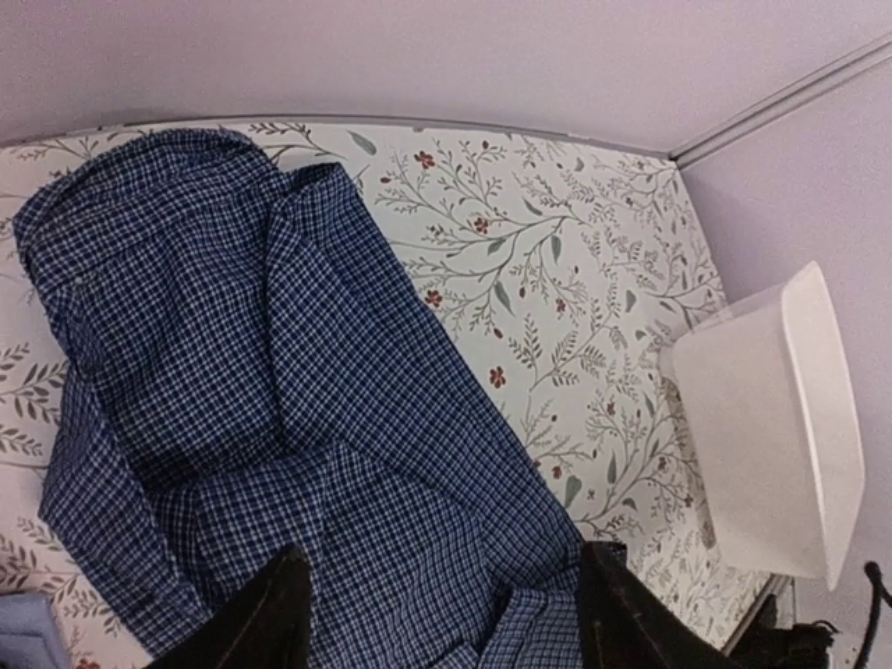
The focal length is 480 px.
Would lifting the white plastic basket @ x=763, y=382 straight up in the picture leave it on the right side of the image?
Yes.
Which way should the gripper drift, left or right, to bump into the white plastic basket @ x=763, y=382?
Right.
